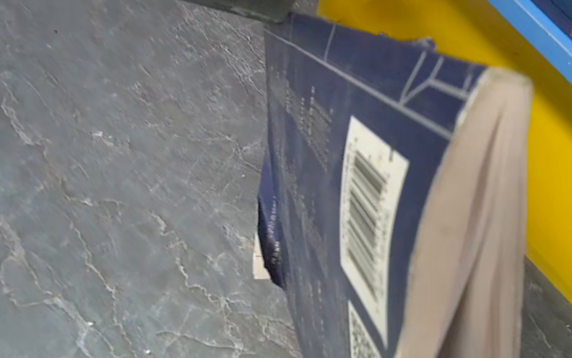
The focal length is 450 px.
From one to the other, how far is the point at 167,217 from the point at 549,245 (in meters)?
0.266

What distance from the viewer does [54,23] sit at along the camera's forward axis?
1.176 feet

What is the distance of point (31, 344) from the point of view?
0.899ft

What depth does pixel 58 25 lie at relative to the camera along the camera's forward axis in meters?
0.358

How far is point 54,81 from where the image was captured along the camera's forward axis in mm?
339

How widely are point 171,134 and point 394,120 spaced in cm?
26.6

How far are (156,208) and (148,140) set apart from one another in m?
0.045

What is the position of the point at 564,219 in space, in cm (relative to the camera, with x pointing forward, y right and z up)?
(31.1, 21.4, -2.9)

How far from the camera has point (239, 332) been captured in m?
0.280

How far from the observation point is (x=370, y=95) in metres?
0.092

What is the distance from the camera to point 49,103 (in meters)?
0.333

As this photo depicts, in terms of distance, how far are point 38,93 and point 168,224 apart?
11.9 cm

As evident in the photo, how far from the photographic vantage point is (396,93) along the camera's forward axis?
3.22 inches

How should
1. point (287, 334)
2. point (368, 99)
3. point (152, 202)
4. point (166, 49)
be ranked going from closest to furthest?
point (368, 99)
point (287, 334)
point (152, 202)
point (166, 49)

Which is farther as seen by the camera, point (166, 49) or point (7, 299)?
point (166, 49)

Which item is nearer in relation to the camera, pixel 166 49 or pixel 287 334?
pixel 287 334

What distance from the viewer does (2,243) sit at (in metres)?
0.295

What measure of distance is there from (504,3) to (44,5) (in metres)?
0.314

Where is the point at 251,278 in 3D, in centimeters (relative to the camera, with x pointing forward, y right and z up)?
(29.3, -1.8, -5.8)

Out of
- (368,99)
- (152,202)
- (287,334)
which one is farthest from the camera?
(152,202)

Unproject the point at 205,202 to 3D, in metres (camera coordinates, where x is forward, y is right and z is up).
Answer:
(0.311, -0.047, -0.014)

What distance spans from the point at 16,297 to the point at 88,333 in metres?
0.042

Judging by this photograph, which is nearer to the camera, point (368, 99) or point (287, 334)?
point (368, 99)
